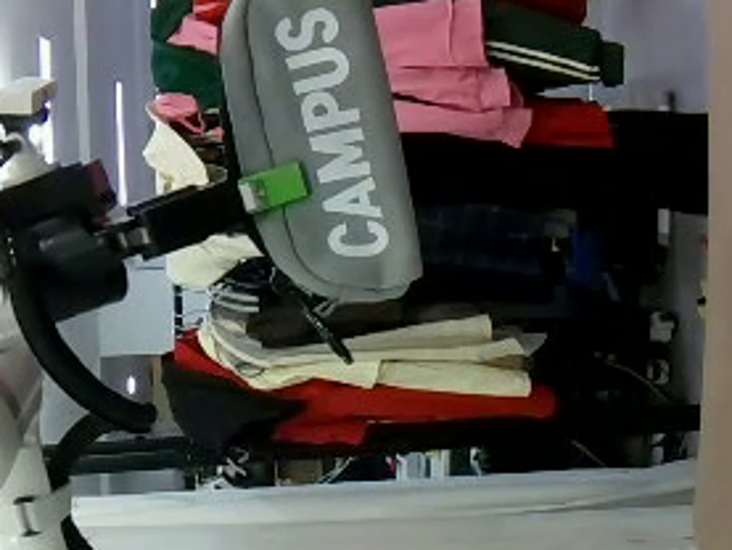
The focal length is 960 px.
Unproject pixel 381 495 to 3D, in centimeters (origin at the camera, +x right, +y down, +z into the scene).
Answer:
(4.1, 51.6, 221.5)

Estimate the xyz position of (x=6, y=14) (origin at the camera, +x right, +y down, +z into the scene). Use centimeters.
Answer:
(-170.3, -131.1, 434.1)

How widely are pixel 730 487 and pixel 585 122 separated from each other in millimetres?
1114

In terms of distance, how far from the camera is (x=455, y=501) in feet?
7.178

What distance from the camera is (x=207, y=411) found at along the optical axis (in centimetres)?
194.0

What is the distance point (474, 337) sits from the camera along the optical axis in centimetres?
196.2

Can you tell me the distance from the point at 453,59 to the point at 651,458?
1.390 metres

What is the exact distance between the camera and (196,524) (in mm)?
2027

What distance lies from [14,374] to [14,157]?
0.491 ft

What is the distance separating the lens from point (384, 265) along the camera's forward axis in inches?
22.27

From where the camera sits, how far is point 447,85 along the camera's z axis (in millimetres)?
1726

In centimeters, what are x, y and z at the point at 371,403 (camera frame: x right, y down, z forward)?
(1.2, 26.3, 197.3)

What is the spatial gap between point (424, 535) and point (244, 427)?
442 mm

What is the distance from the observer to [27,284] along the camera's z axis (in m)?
0.529

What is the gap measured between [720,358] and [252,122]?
1.776 ft

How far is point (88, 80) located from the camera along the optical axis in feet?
18.852

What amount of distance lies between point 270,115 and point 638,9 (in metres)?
2.856

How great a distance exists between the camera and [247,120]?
0.563 metres
